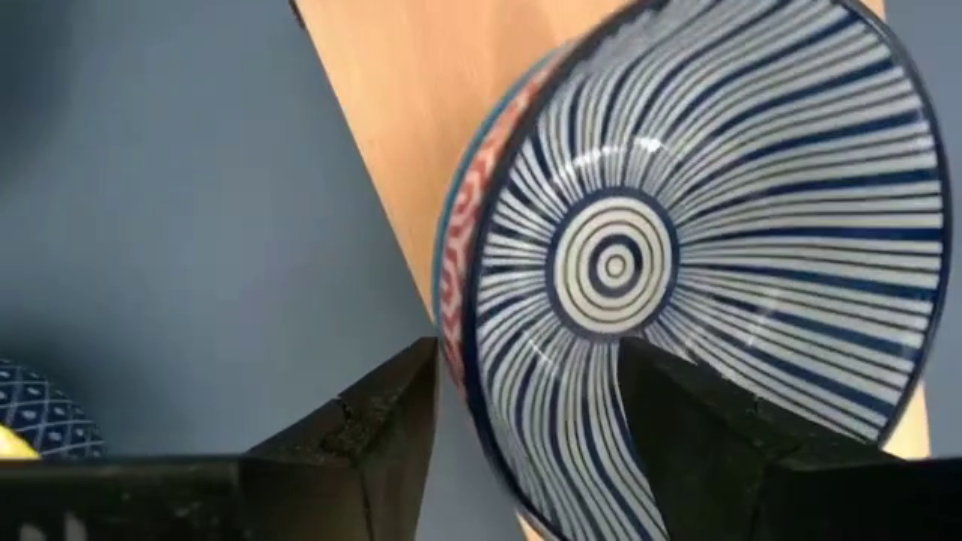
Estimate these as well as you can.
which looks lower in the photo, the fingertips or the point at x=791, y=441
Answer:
The point at x=791, y=441
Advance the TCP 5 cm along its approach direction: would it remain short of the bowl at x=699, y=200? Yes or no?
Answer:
No
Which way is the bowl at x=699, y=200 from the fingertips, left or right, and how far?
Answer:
5.0 cm right
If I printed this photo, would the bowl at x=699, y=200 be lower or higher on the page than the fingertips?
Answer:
Higher
